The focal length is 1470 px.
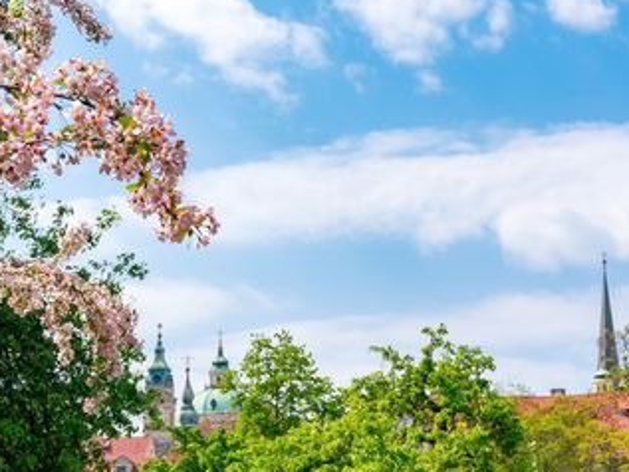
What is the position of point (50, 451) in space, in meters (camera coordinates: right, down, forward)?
(-3.77, 3.08, 20.74)

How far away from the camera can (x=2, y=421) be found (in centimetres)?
1930

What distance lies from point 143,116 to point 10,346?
537 inches

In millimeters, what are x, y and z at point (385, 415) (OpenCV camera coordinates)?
(1354, 3408, 27930)

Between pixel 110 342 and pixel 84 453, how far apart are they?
34.9 feet

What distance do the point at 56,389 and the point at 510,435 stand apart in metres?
10.2

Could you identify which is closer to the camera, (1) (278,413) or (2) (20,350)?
(2) (20,350)

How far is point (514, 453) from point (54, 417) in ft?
34.2

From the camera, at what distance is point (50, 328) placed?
11.4m

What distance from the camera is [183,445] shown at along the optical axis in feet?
168

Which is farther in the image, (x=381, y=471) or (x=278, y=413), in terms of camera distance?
(x=278, y=413)

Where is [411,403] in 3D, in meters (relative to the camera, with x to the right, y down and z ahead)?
(1.83, 3.16, 27.74)

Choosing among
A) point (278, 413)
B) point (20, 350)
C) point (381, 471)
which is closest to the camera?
point (20, 350)

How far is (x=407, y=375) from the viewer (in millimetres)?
27357

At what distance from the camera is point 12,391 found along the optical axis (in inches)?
789

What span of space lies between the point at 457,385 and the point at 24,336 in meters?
9.93

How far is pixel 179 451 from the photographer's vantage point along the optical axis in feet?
170

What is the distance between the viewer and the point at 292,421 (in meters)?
42.3

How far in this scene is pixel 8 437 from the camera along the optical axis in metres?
19.6

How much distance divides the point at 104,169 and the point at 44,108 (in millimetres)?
426

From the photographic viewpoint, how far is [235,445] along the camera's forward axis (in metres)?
47.1

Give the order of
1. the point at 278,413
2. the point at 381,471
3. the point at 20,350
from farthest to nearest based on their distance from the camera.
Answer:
the point at 278,413 > the point at 381,471 > the point at 20,350
